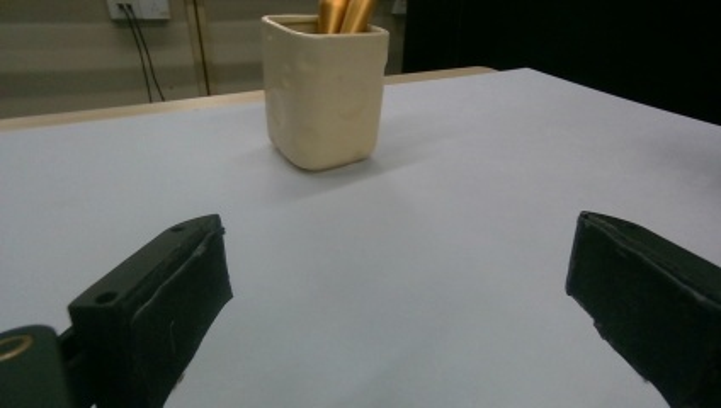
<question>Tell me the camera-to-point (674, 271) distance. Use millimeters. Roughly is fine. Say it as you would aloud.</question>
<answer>sixty-six millimetres</answer>
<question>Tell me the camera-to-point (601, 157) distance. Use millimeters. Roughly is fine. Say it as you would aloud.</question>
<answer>three hundred eighty-nine millimetres</answer>
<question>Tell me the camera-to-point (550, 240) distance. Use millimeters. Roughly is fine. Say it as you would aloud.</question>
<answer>two hundred sixty-one millimetres</answer>
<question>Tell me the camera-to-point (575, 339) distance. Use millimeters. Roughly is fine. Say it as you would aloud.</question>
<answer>one hundred ninety-three millimetres</answer>
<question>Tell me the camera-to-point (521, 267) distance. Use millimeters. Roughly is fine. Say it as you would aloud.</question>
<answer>two hundred thirty-five millimetres</answer>
